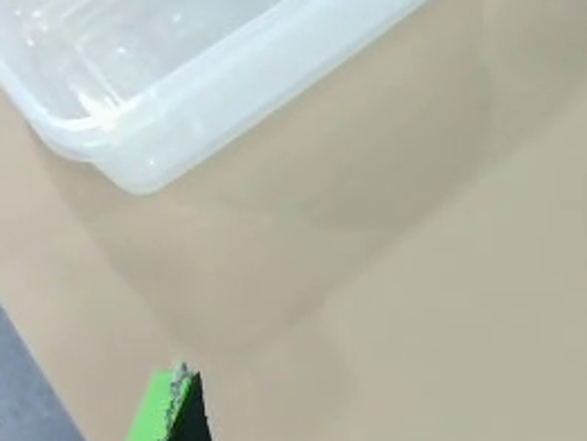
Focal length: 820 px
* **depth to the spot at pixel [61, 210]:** 47.9 cm.
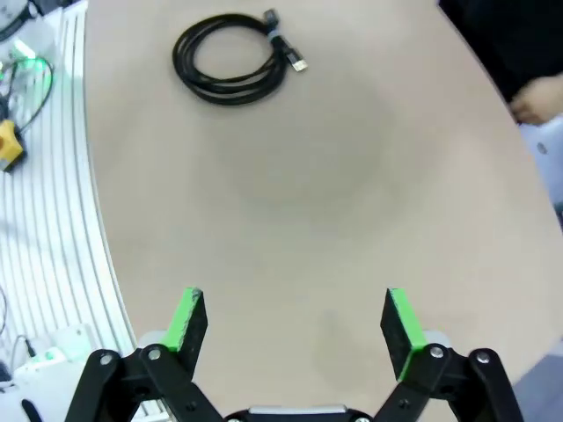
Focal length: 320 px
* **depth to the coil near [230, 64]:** 38.7 cm.
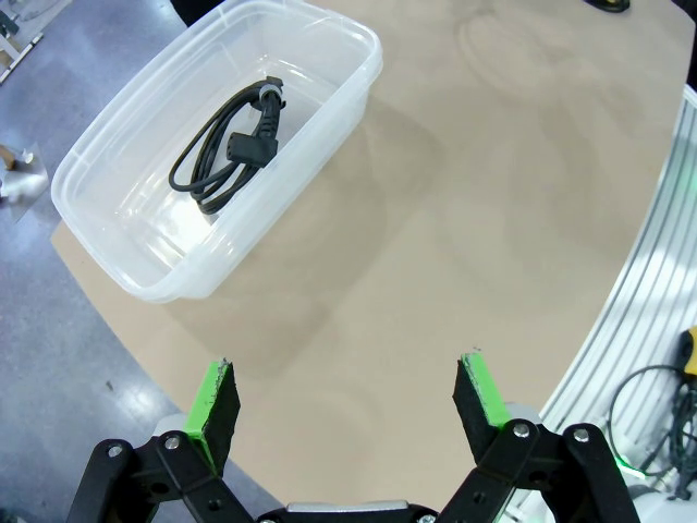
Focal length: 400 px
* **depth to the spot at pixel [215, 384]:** 12.2 cm.
